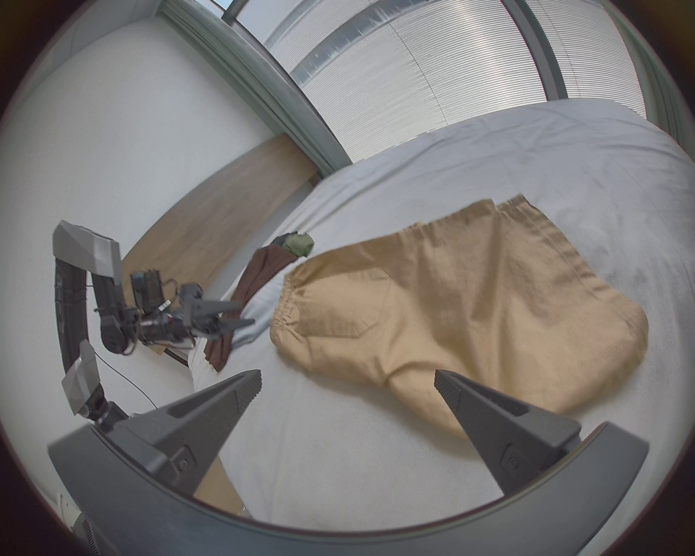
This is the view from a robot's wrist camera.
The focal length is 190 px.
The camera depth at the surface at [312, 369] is 234 mm.
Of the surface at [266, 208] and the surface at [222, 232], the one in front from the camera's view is the surface at [222, 232].
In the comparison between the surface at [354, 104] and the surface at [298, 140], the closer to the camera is the surface at [354, 104].
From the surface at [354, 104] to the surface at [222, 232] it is 1091 mm.
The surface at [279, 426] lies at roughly 212 mm from the camera.
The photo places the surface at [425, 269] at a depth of 222 mm.
